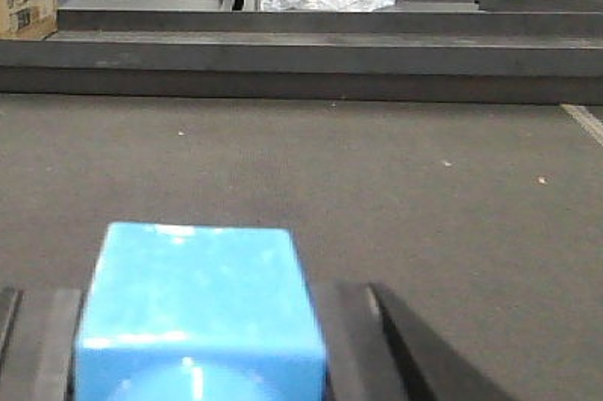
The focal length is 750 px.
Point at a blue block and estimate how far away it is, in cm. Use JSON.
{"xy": [199, 374], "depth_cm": 8.6}
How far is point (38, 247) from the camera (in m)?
0.677
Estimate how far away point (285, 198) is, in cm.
74.5
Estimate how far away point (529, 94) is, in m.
0.940
